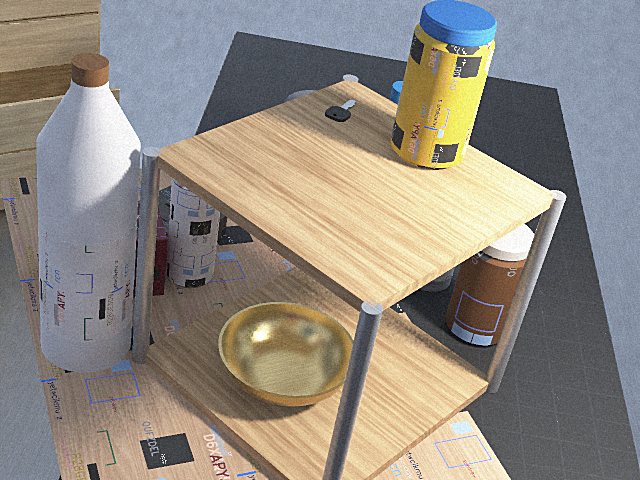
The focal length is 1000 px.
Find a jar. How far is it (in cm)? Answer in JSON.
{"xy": [488, 288], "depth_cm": 103.2}
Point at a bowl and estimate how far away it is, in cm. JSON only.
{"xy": [285, 353], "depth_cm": 100.5}
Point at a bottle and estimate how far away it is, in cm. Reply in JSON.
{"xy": [87, 223], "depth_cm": 86.0}
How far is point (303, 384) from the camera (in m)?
0.974
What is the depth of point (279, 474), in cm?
89.0
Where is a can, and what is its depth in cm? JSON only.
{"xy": [191, 238], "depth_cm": 104.4}
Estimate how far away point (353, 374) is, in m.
0.756
